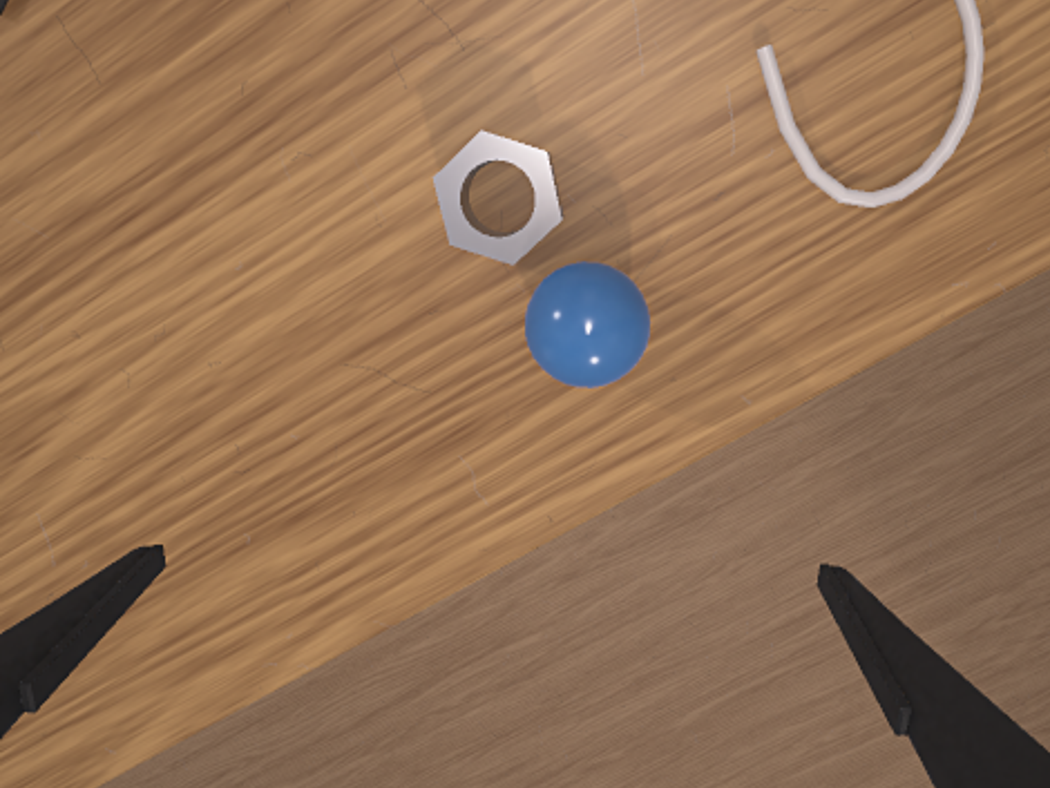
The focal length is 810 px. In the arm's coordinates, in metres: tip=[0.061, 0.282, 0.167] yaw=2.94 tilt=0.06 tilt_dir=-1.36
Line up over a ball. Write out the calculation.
Ball: pixel (586, 324)
Spot straight below the gripper: (542, 357)
Error right in the image ≈ 0.014 m
Error up in the image ≈ 0.013 m
Image right, in the arm's axes = (cos(yaw), sin(yaw)) = (cos(2.94), sin(2.94)) = (-0.980, 0.200)
Image up, in the arm's axes = (-sin(yaw), cos(yaw)) = (-0.200, -0.980)
Move = error right × image right + error up × image up = 0.014 × (-0.980, 0.200) + 0.013 × (-0.200, -0.980) = (-0.016, -0.010) m
Target = tip + move = (0.061, 0.282) + (-0.016, -0.010) = (0.045, 0.272) m
Length of the move = √((-0.016)² + (-0.010)²) = 0.019 m
Already lined up (within 0.02 m)? 0.019 < 0.02, so yes
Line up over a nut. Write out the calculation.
Nut: pixel (461, 206)
Spot straight below the gripper: (542, 357)
Error right in the image ≈ -0.029 m
Error up in the image ≈ 0.046 m
Image right, in the arm's axes = (cos(yaw), sin(yaw)) = (cos(2.94), sin(2.94)) = (-0.980, 0.200)
Image up, in the arm's axes = (-sin(yaw), cos(yaw)) = (-0.200, -0.980)
Move = error right × image right + error up × image up = -0.029 × (-0.980, 0.200) + 0.046 × (-0.200, -0.980) = (0.019, -0.051) m
Target = tip + move = (0.061, 0.282) + (0.019, -0.051) = (0.080, 0.231) m
Length of the move = √(0.019² + (-0.051)²) = 0.054 m
Already lined up (within 0.02 m)? 0.054 ≥ 0.02, so no
